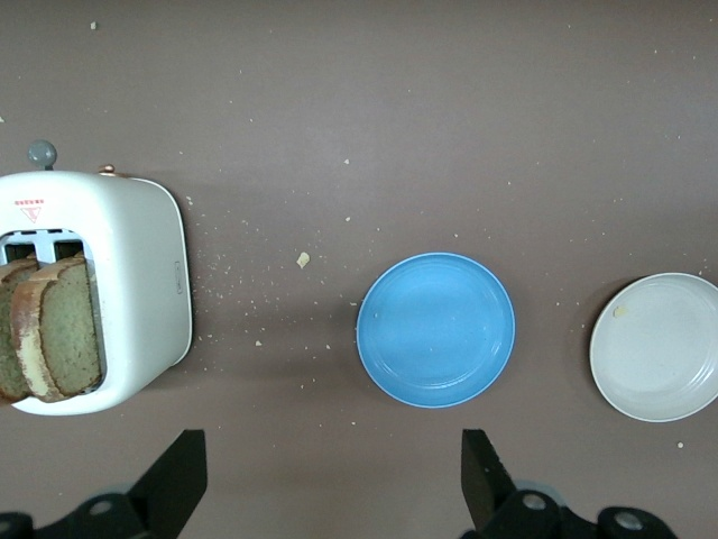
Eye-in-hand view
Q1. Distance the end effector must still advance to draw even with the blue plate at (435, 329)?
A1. ~15.4 in

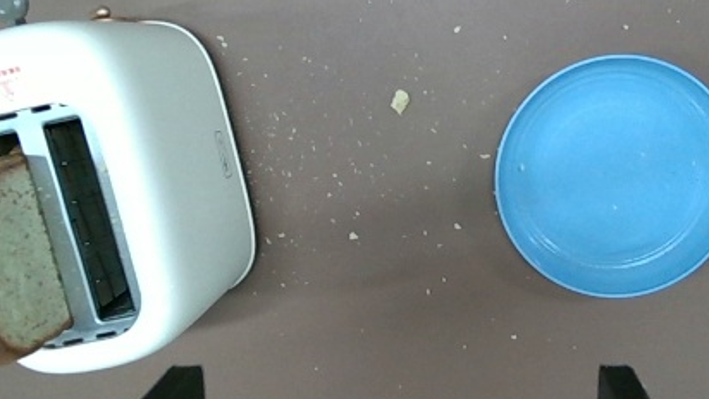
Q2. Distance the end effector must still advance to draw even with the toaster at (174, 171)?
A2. ~10.7 in

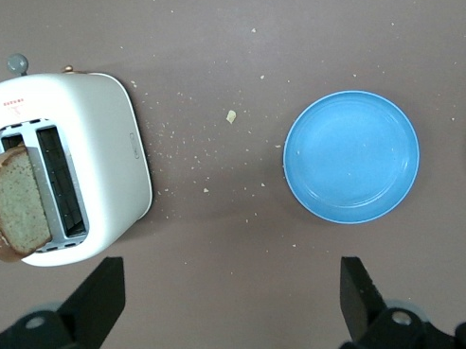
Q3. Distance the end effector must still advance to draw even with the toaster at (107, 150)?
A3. ~10.8 in

